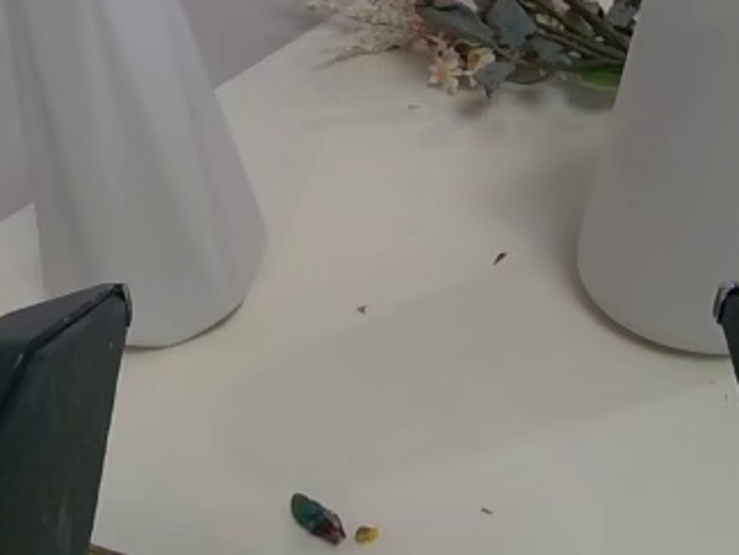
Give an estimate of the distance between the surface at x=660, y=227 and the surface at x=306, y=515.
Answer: Close to 13.4 cm.
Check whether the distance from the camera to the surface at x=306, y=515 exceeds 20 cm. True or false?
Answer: true
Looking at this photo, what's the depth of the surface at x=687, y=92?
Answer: Somewhere near 24.7 cm.
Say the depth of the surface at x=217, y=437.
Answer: About 28.5 cm.
